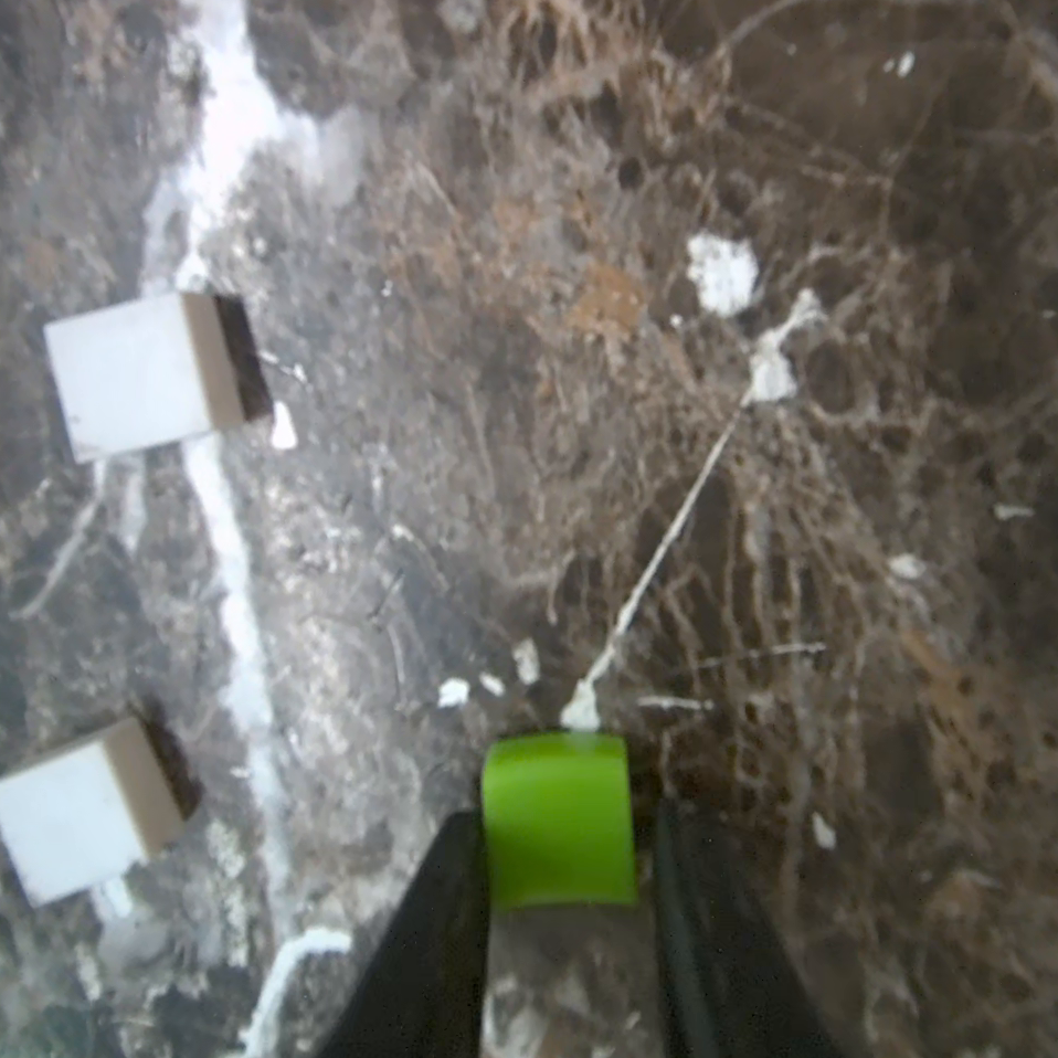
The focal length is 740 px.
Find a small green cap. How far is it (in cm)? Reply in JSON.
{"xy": [559, 821], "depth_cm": 9.0}
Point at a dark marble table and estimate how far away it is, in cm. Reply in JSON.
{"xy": [1011, 338], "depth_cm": 8.8}
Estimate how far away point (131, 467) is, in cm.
9.6
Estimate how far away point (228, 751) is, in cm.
10.0
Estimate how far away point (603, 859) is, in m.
0.09
